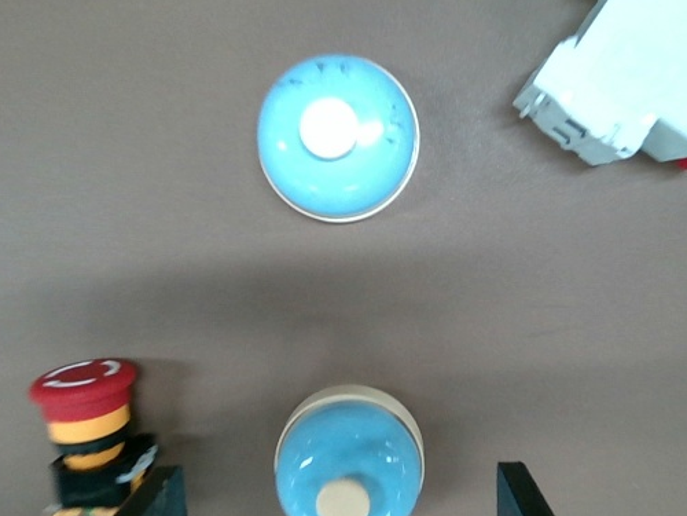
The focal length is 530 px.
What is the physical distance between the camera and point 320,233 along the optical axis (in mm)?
222

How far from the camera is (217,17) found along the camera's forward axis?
21.9 cm

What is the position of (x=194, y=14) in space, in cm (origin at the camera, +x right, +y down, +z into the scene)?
(-5.9, -9.8, 22.0)

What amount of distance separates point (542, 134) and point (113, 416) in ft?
0.679

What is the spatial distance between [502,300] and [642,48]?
0.103m

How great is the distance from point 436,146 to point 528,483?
0.440ft

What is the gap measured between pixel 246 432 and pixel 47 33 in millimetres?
185

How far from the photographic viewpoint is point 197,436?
23.5cm

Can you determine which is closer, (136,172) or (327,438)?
(327,438)

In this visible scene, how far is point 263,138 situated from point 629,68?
12.7 cm

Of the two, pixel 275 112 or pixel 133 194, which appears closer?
pixel 275 112

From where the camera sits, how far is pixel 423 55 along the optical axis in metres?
0.213

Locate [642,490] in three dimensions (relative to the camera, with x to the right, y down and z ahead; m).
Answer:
(0.129, 0.100, 0.217)

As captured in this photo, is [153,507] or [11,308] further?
[11,308]

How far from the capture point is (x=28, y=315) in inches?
9.33

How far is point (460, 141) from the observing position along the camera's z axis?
0.214 meters

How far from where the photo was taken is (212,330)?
0.755 ft

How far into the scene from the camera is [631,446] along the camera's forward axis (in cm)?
21.6

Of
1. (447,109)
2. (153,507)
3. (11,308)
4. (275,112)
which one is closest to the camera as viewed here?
(153,507)

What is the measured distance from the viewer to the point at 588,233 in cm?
21.1

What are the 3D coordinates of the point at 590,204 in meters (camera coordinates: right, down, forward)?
(0.100, -0.022, 0.210)

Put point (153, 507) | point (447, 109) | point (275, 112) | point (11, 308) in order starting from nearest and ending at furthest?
point (153, 507) → point (275, 112) → point (447, 109) → point (11, 308)

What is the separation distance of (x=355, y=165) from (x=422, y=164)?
0.044 m
